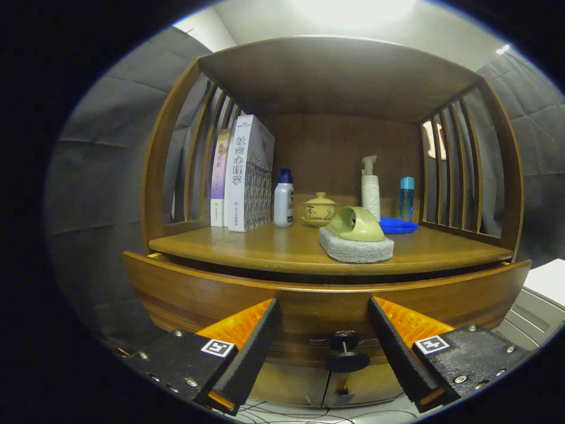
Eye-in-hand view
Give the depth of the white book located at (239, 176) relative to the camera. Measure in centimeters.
Estimated at 33.2 centimeters.
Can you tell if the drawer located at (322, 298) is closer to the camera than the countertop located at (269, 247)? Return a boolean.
true
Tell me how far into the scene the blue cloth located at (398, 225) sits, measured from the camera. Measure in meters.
Depth: 0.337 meters.
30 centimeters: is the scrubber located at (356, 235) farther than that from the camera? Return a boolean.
false
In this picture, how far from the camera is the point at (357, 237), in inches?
The camera is 7.4 inches from the point at (357, 237).
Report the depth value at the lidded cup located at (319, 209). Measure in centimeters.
The lidded cup located at (319, 209) sits about 39.9 centimeters away.
